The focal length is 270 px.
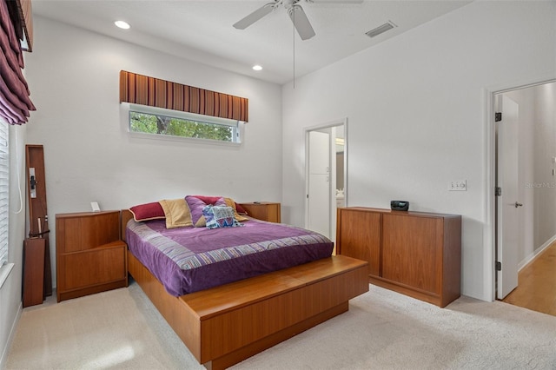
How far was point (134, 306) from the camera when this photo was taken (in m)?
2.63

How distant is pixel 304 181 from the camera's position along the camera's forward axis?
15.6 feet

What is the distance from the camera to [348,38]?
346cm

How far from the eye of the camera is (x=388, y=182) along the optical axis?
3.52 meters

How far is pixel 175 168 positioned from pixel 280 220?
1931 mm

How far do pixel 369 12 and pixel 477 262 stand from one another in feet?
9.26

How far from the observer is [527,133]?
3.08m

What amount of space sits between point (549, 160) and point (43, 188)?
538 centimetres

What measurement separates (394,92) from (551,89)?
1498 millimetres

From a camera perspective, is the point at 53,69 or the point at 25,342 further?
the point at 53,69

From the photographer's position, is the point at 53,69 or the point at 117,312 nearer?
the point at 117,312

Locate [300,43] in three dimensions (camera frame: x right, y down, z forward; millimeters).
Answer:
(290, -1847, 3586)

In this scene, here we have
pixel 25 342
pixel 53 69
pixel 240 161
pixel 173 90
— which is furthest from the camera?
pixel 240 161

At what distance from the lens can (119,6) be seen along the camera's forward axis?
2840 millimetres

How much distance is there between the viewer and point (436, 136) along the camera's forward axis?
10.1ft

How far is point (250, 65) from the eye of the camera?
169 inches

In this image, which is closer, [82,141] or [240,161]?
[82,141]

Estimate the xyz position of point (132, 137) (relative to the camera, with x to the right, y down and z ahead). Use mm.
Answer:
(-1922, -625, 3619)

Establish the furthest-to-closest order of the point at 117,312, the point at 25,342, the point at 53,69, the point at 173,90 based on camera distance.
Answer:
1. the point at 173,90
2. the point at 53,69
3. the point at 117,312
4. the point at 25,342

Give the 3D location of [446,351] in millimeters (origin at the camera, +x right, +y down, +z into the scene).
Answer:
(1189, 1170, 1928)

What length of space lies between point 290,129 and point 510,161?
10.4 feet

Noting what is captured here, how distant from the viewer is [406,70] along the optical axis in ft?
11.0

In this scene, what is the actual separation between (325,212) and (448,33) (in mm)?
3143
